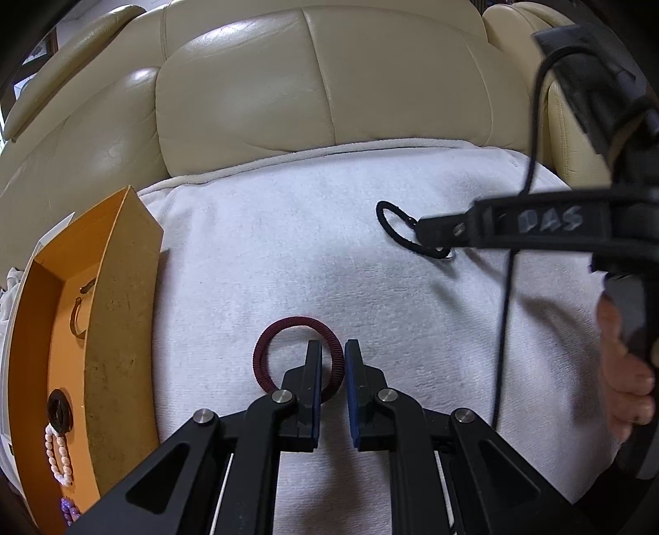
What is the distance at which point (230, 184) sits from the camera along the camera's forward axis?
253mm

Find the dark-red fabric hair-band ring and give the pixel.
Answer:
(297,355)

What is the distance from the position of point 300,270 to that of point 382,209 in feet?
0.285

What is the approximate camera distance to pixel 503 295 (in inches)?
5.83

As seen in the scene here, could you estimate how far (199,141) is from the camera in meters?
0.259

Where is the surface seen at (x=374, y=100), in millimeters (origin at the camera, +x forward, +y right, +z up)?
(250, 55, 225)

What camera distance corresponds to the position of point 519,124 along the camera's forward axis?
294 millimetres

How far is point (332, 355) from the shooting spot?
12.9cm

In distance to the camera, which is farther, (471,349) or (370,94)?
(370,94)

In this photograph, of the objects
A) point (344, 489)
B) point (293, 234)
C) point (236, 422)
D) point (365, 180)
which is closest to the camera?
point (236, 422)

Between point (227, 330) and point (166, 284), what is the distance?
0.253 feet

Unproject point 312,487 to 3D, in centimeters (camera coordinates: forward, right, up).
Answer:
(9.6, -0.8, -10.3)

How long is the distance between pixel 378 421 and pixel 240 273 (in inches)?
5.43

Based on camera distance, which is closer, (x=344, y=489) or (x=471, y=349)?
(x=344, y=489)

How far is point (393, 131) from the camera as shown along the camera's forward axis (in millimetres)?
277

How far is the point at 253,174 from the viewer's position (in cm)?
26.0

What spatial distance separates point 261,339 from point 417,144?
302 millimetres

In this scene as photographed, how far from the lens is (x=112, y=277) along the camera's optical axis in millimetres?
114
